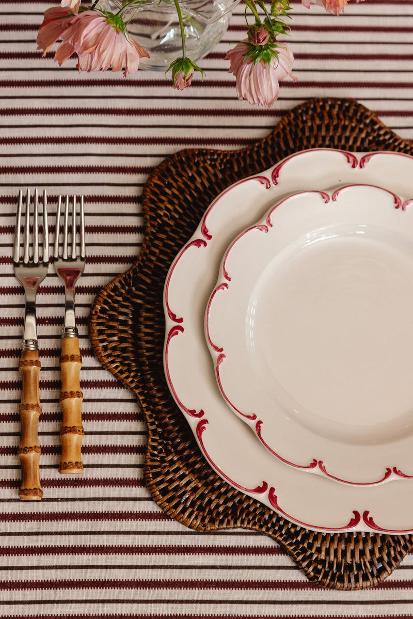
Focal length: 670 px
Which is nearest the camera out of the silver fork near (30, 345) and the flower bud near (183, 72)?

flower bud

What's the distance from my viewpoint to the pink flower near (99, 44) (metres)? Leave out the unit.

0.351

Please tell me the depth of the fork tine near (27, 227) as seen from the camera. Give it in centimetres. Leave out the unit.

50.3

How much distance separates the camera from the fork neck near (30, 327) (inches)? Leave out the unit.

19.4

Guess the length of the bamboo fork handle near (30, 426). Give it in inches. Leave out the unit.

4.2

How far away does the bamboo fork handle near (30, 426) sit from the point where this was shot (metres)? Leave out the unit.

0.481

